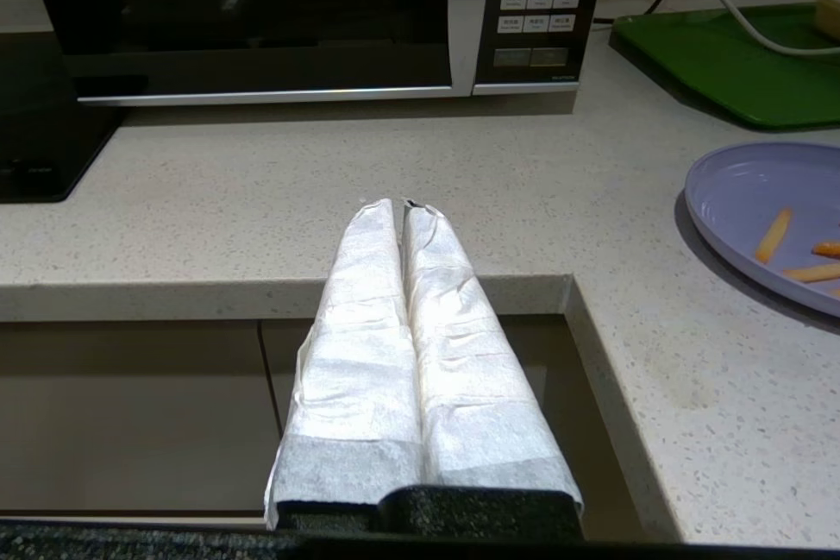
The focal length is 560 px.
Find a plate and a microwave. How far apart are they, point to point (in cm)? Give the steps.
Plate: pixel (753, 179), depth ≈ 42.8 cm
Microwave: pixel (201, 22), depth ≈ 49.7 cm
Gap in the image plane ≈ 46.9 cm
Depth gap = 49.7 - 42.8 = 6.9 cm
Total distance = √(gap in the image plane² + depth gap²) = √(46.9² + 6.9²) = 47.4 cm
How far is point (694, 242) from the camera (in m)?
0.39
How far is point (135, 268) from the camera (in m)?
0.40
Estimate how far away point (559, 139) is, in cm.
50.7
